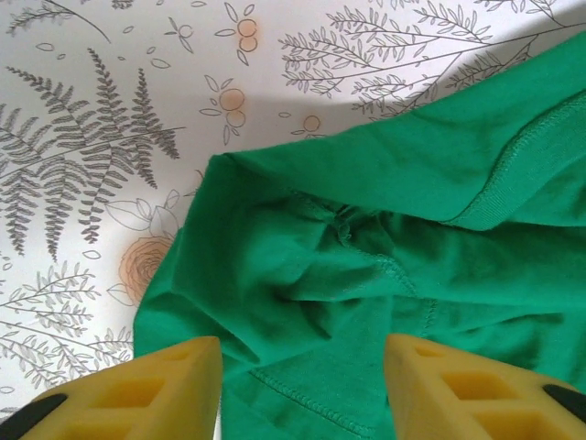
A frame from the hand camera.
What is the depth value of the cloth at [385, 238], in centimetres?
16.5cm.
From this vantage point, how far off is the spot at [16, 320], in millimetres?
192mm.
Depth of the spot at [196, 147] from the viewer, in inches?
7.3in.
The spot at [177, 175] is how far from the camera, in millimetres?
187mm.
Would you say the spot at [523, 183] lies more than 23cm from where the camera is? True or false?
False.
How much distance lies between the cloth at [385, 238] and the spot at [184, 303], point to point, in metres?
0.095m.
